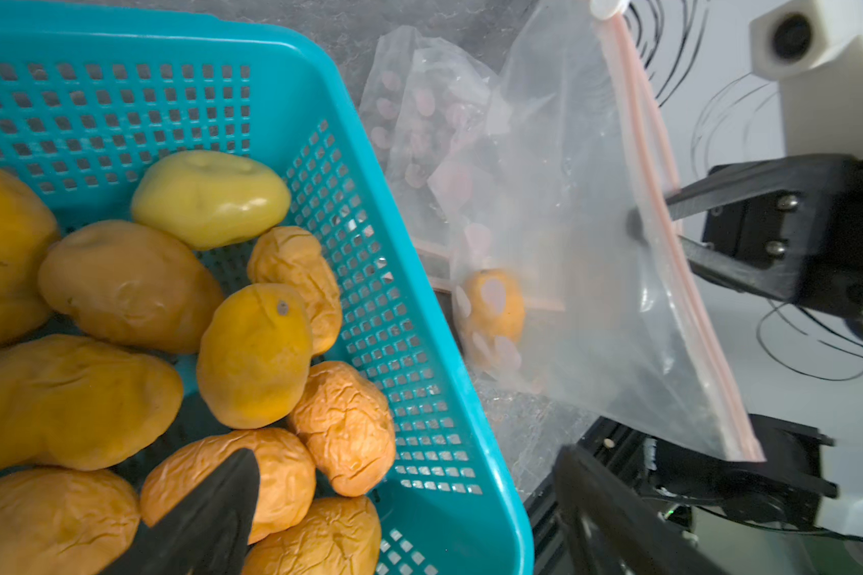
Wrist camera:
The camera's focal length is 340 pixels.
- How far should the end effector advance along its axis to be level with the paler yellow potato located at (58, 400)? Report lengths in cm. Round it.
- 5 cm from the fingertips.
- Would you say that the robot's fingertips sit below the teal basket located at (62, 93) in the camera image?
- Yes.
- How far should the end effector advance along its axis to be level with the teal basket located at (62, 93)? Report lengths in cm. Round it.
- 13 cm from the fingertips.
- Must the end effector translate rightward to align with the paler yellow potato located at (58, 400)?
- No.
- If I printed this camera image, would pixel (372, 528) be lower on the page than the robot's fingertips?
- Yes.
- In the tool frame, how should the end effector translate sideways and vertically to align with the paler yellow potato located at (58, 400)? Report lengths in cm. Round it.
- Move the gripper 15 cm left and 3 cm down.
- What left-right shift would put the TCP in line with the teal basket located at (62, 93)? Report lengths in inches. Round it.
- 7 in left.
